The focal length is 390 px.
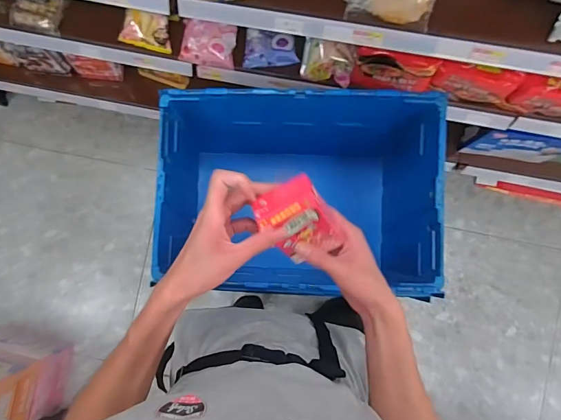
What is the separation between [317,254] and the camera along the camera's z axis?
1.487ft

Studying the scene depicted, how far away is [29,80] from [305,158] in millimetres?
1117

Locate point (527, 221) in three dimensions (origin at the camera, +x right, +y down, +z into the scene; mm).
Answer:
(863, 52, 1489)

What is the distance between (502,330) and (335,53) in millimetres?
1127

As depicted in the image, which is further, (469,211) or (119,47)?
(469,211)

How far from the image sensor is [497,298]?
1471 mm

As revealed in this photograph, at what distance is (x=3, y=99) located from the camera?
1411mm

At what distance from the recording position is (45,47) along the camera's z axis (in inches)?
45.65

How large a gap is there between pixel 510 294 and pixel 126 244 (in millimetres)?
1410

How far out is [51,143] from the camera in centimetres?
144.9

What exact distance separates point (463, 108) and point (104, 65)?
43.02 inches

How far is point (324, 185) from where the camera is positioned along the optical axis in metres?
1.087

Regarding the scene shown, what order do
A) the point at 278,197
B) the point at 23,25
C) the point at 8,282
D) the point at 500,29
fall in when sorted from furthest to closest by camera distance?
the point at 8,282 > the point at 23,25 > the point at 500,29 > the point at 278,197

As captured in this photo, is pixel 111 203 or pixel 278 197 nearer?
pixel 278 197

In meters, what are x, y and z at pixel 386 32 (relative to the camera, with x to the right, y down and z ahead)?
(0.210, -0.358, 0.872)

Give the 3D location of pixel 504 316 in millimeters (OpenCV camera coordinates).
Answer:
(793, 391, 1460)

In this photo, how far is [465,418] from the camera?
1.376 metres

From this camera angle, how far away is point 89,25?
106.6cm

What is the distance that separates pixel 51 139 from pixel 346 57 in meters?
1.126

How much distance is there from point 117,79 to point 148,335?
1186 millimetres

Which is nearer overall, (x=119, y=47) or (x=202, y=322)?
(x=202, y=322)

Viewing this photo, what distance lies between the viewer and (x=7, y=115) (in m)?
1.420

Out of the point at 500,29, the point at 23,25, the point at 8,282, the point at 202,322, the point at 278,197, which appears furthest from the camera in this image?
the point at 8,282
